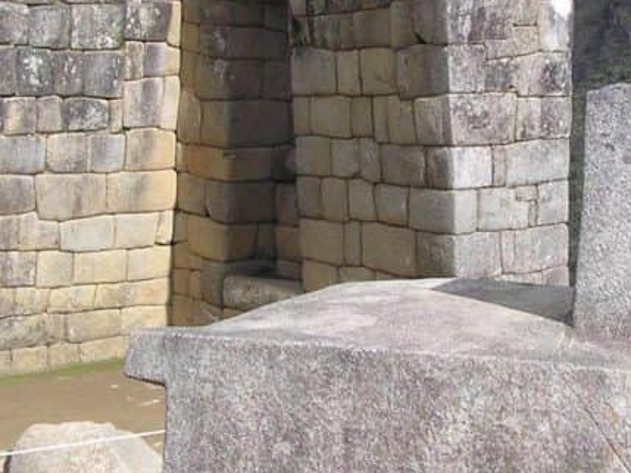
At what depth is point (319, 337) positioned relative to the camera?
3.32 m

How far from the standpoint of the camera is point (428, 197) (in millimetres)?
7656

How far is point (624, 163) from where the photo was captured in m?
3.14

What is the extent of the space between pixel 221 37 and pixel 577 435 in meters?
6.60

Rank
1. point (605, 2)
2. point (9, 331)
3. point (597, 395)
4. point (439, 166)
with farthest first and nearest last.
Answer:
point (605, 2), point (9, 331), point (439, 166), point (597, 395)

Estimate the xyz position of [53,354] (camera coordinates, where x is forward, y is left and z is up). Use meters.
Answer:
(9.35, 1.68, -0.76)

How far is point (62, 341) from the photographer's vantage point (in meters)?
9.37

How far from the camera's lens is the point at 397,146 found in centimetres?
787

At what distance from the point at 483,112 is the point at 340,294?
12.3 feet

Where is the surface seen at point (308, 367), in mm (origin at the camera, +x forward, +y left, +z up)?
(3238, 15, -298)

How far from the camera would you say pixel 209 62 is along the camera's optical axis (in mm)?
9289

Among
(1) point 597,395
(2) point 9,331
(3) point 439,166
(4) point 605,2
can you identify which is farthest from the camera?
(4) point 605,2

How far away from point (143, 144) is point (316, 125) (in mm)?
1499

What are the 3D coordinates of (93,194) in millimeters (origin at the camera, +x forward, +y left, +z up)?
(9362, 1435, 275)

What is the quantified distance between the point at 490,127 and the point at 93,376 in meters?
3.16

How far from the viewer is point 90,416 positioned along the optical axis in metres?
8.16

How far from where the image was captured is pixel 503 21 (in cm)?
752

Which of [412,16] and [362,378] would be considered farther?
[412,16]

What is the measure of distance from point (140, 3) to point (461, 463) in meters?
6.73

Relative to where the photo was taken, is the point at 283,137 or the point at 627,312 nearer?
the point at 627,312

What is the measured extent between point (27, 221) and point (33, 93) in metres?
0.81

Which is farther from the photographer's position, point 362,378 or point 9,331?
point 9,331

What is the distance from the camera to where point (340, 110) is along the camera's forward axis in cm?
832
